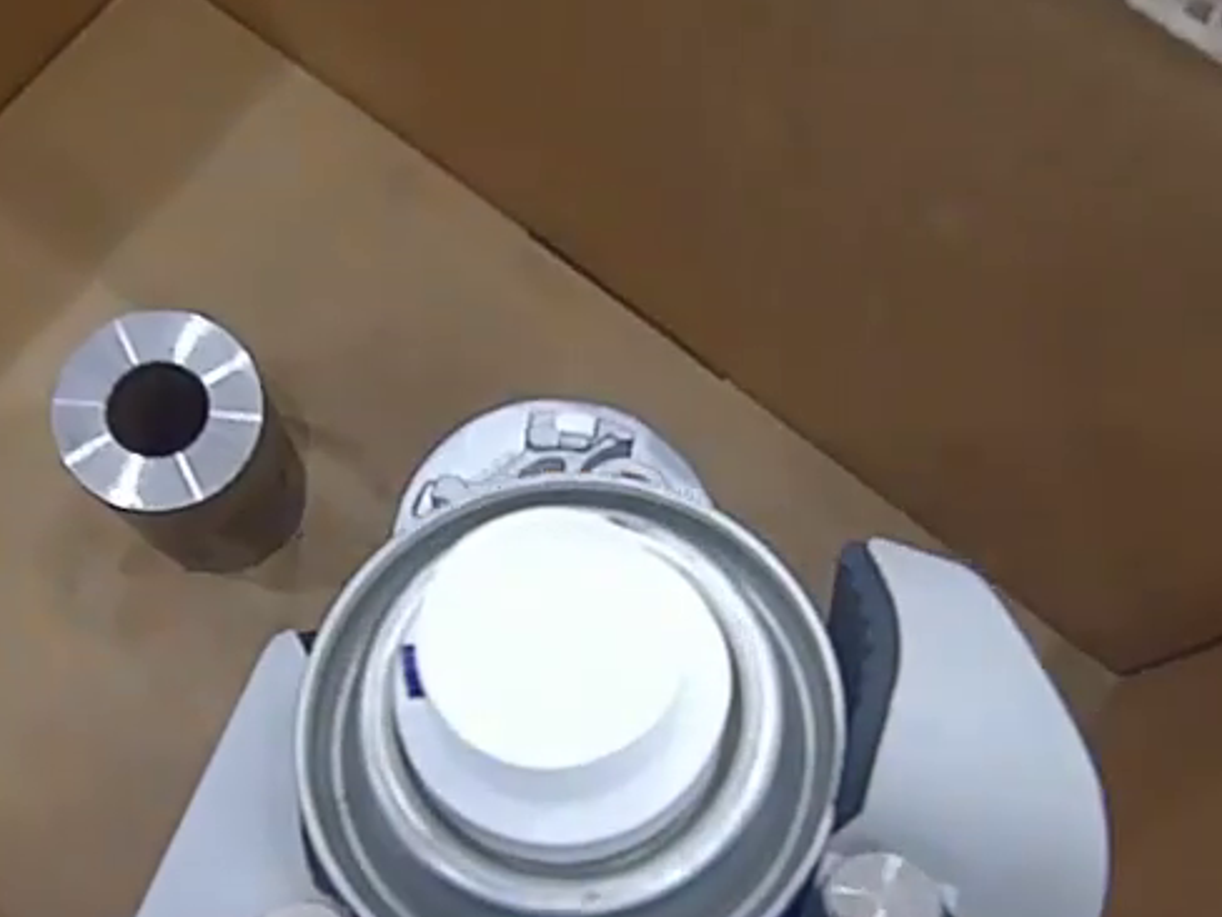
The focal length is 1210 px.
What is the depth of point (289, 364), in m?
0.269
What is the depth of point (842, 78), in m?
0.177
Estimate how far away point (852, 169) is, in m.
0.192
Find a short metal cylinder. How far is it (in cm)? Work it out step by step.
Position in the image: (166, 419)
Edge pixels: (122, 515), (254, 360)
Size in pixels = √((254 − 122)² + (515 − 360)²) = 204 px
True size ≈ 3.6 cm
Distance = focal length × true size ÷ size in pixels = 1210 × 3.6 ÷ 204 = 21.4 cm
